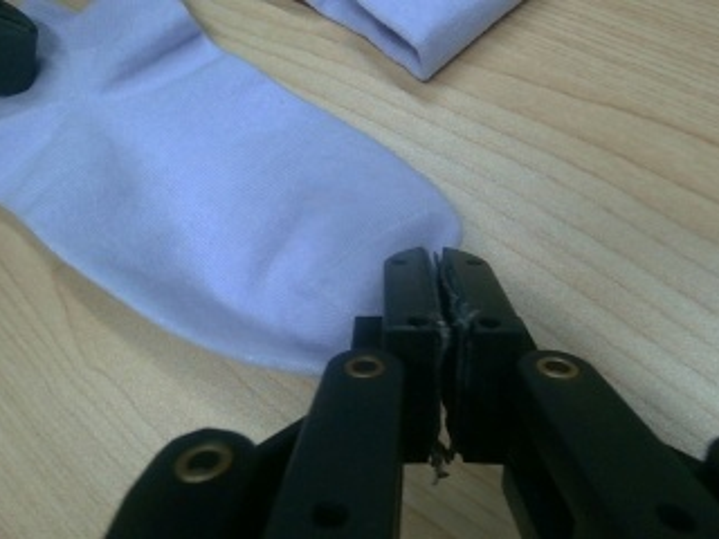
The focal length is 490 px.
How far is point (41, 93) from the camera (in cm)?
15.8
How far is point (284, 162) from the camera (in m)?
0.14
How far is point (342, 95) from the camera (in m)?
0.15
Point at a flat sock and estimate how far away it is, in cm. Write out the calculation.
Location: (178, 192)
Edge pixels: (117, 298), (261, 73)
Apparent size = √((261 − 117)² + (298 − 73)²) = 267 px
Actual size ≈ 7.8 cm
Depth = focal length × actual size / apparent size = 490 × 7.8 / 267 = 14.3 cm
